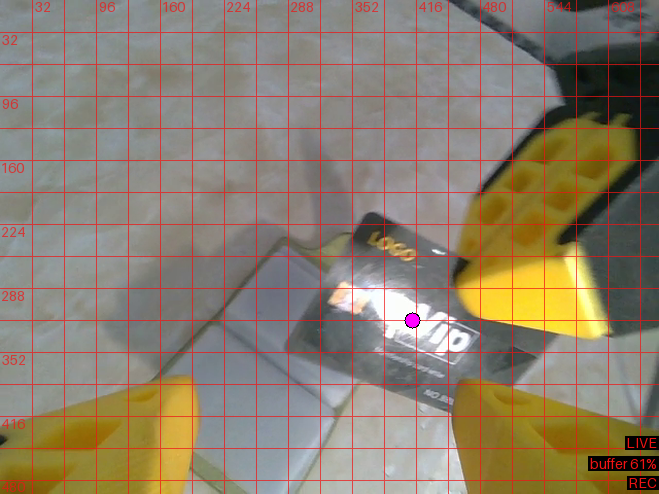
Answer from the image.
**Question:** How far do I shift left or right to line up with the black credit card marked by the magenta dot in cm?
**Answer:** 2.8 right

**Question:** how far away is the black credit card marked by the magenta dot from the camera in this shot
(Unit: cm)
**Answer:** 13.1

